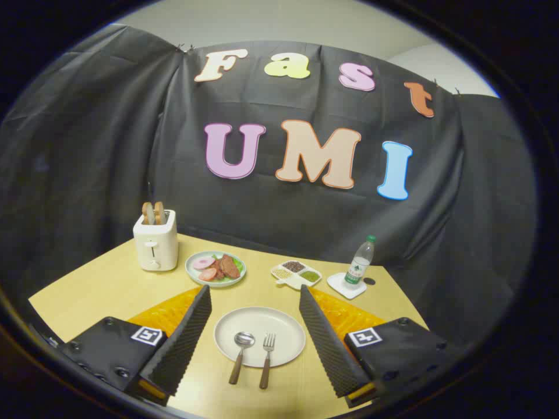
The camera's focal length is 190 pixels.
| camera-to-spot at pixel (219, 152) distance | 0.823 meters |
| depth at the spot at pixel (208, 85) | 0.738 meters |
| the spot at pixel (304, 235) distance to camera | 0.897 meters |
